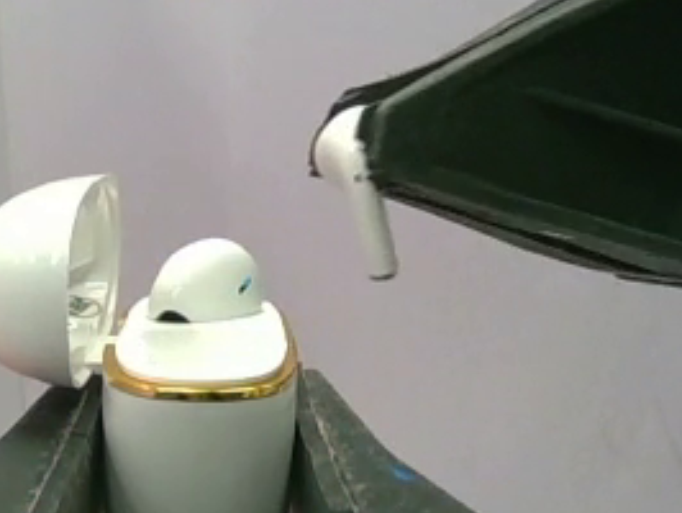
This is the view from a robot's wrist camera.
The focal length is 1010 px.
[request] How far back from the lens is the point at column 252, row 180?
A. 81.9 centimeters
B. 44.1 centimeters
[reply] A
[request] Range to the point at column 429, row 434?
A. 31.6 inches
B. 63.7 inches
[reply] A
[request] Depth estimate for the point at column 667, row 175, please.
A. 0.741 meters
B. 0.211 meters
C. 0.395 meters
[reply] B
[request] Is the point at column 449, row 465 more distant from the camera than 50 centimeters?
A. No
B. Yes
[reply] B
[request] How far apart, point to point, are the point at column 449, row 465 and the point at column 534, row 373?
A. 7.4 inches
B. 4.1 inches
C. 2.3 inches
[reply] B
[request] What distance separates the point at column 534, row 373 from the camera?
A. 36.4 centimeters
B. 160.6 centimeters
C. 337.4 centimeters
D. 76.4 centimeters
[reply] D
